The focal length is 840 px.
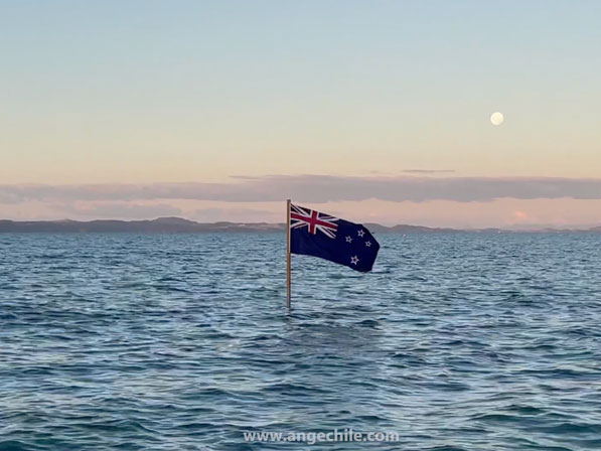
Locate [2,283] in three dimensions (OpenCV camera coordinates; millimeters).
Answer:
(-18360, 3570, 52211)

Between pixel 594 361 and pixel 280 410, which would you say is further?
pixel 594 361

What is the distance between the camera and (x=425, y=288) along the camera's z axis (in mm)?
49419

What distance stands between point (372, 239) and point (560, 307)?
12689 millimetres

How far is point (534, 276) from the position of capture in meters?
61.6

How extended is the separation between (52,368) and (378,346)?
9.31 m

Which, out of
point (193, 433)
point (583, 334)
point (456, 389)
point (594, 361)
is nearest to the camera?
point (193, 433)

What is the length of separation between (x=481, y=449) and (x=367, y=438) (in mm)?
1977

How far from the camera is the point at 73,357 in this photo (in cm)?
2298

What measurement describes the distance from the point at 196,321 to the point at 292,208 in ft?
19.6

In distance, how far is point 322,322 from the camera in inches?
1246

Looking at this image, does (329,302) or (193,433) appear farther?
(329,302)

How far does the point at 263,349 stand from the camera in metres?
24.3

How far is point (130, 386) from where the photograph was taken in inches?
745

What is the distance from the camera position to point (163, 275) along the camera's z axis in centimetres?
6288

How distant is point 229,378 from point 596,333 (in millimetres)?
13717

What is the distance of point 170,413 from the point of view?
1634 centimetres

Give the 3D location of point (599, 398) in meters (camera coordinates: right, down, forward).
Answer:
(6.24, 3.60, 17.36)

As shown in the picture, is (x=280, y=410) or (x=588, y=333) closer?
(x=280, y=410)

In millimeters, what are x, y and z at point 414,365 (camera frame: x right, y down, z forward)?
(2928, 3615, 21525)

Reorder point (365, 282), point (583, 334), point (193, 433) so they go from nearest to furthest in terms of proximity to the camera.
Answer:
point (193, 433)
point (583, 334)
point (365, 282)

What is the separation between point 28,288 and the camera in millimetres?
47819

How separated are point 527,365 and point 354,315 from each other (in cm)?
1337
